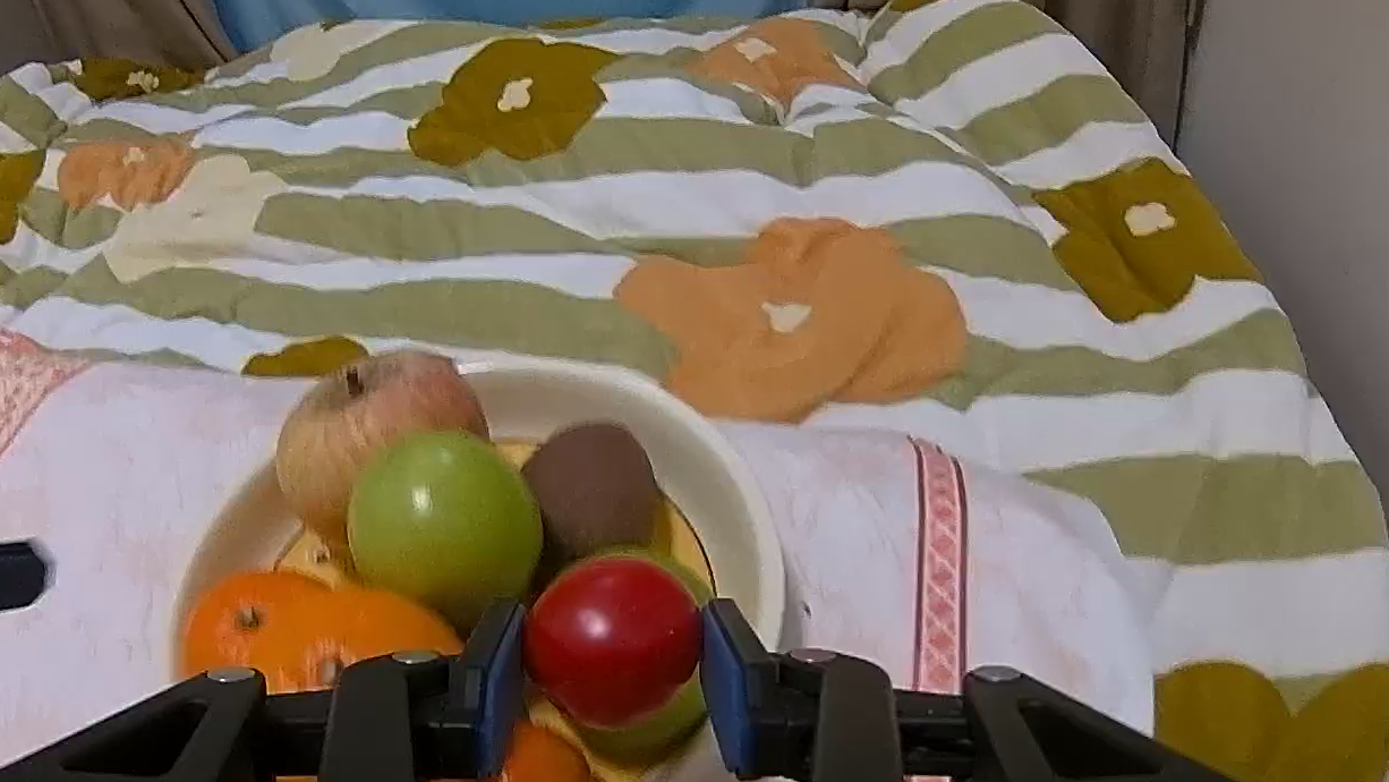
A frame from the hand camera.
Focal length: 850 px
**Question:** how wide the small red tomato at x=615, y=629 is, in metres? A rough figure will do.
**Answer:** roughly 0.03 m

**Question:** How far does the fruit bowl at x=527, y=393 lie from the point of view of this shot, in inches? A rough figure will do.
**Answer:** Looks like 12 in.

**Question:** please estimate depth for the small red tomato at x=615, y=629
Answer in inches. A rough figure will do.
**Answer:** Somewhere near 5 in.

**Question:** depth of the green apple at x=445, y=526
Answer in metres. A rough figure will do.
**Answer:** Close to 0.21 m.

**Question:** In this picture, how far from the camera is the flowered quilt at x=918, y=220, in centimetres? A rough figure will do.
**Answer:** About 67 cm.

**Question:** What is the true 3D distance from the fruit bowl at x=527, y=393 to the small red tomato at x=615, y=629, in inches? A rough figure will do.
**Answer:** approx 8 in

